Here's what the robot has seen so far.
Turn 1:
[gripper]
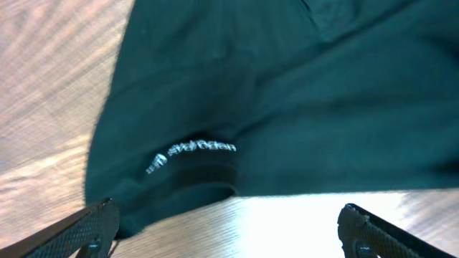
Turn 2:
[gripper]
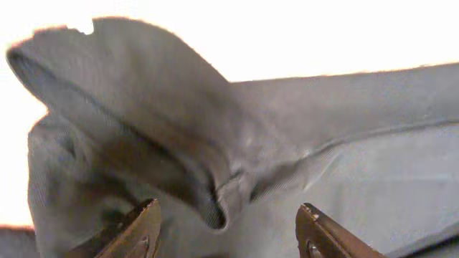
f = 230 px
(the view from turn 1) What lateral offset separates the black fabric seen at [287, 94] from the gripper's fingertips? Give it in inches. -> right 2.0 inches
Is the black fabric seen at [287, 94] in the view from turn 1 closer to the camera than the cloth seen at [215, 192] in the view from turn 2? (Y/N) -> N
